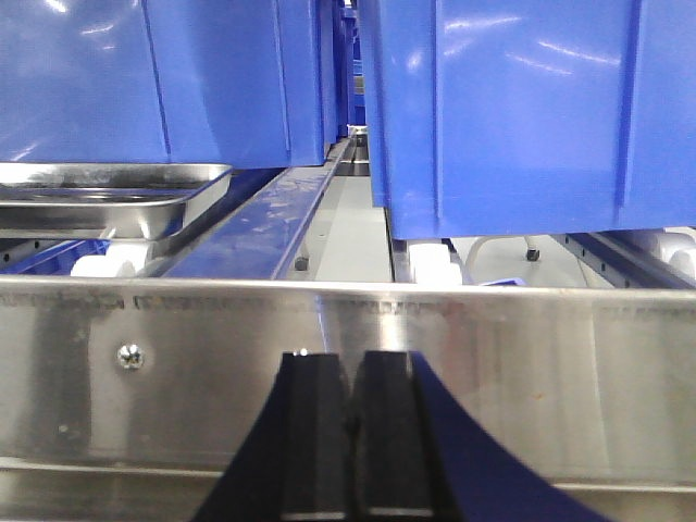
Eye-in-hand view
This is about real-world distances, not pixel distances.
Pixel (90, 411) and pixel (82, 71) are 341 mm apart.
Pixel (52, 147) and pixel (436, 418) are 475 mm apart.
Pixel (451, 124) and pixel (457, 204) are 47 mm apart.
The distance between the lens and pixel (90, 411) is 198 mm.
